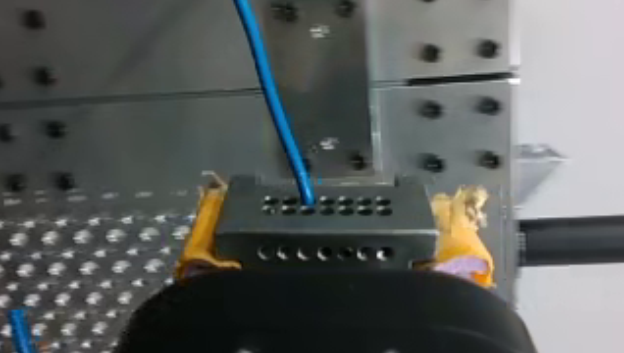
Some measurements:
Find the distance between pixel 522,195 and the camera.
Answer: That's 0.339 m.
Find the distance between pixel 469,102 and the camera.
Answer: That's 0.316 m.
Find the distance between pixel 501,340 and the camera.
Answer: That's 0.076 m.
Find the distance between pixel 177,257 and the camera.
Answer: That's 0.354 m.
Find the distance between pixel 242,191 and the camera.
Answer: That's 0.126 m.
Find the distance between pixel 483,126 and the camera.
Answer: That's 0.318 m.
